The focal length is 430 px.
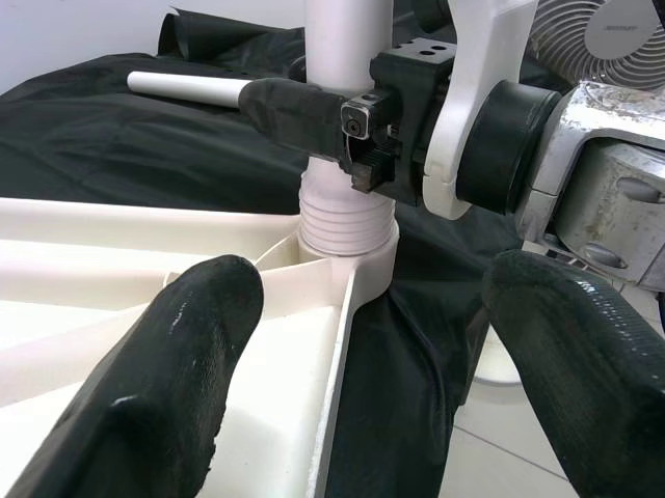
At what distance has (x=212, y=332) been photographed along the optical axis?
0.07 metres

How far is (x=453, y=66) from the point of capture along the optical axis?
13.4 centimetres

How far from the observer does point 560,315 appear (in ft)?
0.23

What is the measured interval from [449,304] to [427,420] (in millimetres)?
67

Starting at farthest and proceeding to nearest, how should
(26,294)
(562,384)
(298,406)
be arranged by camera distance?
(26,294) → (298,406) → (562,384)

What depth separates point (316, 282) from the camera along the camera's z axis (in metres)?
0.21

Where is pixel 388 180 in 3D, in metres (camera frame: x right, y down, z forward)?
(0.020, -0.026, 0.170)

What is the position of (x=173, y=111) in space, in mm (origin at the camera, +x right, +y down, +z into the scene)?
(-157, -125, 397)

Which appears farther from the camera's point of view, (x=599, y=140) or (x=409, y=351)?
(x=409, y=351)

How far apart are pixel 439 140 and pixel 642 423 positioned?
0.342 feet

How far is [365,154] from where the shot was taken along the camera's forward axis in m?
0.16

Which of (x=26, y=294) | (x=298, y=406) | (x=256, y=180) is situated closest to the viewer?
(x=298, y=406)

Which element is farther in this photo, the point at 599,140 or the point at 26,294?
the point at 26,294

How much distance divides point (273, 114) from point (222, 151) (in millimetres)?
184

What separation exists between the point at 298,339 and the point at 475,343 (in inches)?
3.80

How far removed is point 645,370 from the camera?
0.186ft

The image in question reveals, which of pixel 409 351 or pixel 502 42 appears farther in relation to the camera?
pixel 409 351

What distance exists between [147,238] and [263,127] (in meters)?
0.10

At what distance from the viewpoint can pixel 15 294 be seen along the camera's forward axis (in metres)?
0.22

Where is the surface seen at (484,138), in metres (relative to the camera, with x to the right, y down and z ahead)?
(0.048, -0.034, 0.137)

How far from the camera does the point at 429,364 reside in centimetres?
20.3

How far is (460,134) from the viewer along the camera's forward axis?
0.14 metres

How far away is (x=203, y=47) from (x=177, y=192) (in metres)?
0.37
